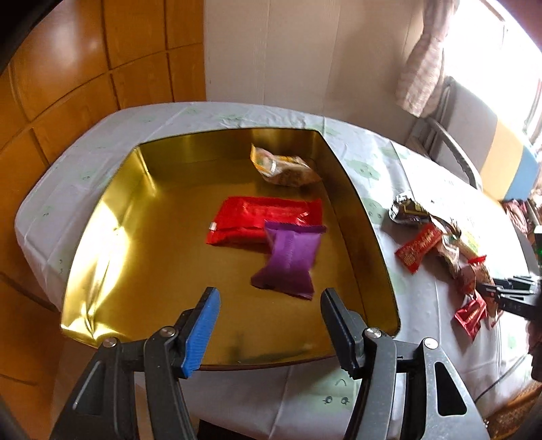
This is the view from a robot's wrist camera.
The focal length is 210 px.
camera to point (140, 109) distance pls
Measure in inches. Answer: About 18.0 inches
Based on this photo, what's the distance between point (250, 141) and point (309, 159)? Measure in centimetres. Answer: About 9.2 centimetres
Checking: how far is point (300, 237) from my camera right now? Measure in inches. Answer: About 7.0 inches
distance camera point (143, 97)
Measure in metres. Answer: About 0.669 metres
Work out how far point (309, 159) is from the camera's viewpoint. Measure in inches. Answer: About 11.6 inches
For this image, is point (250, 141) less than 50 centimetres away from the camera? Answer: Yes
